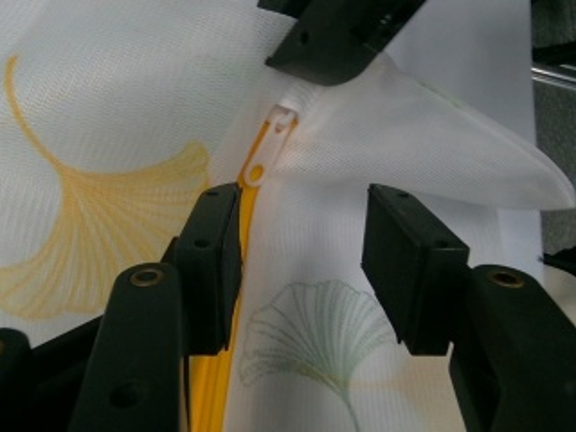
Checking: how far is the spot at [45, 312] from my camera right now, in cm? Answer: I'd estimate 11.3 centimetres.
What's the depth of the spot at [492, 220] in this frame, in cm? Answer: Somewhere near 14.5 centimetres.
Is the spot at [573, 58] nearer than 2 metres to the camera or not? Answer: Yes.
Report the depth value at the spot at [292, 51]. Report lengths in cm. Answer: Approximately 9.6 centimetres.
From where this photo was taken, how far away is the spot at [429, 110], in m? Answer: Depth: 0.128 metres.
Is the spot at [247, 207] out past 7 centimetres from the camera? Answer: Yes.
